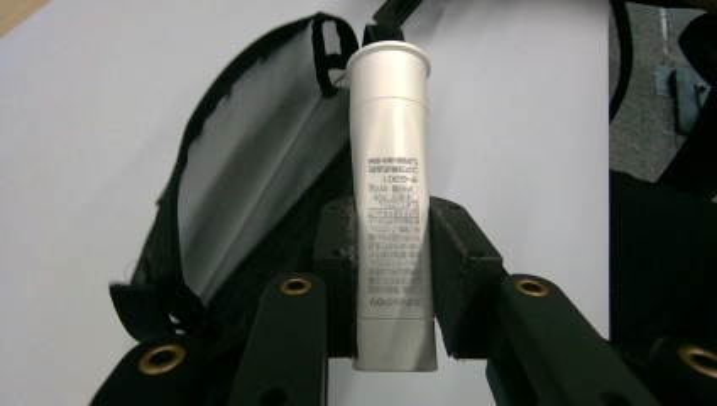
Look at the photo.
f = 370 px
How far off is the white tube near (393, 203) from whoever took this picture in centimeters?
Approximately 10 centimetres.

am i right that the spot at pixel (645, 98) is further from camera than the spot at pixel (14, 112)
yes

Tell me if the spot at pixel (246, 168) is beyond 10 centimetres from the camera.
yes

How much distance separates the camera from the spot at pixel (120, 82) in centimeters?
Maybe 30 centimetres.

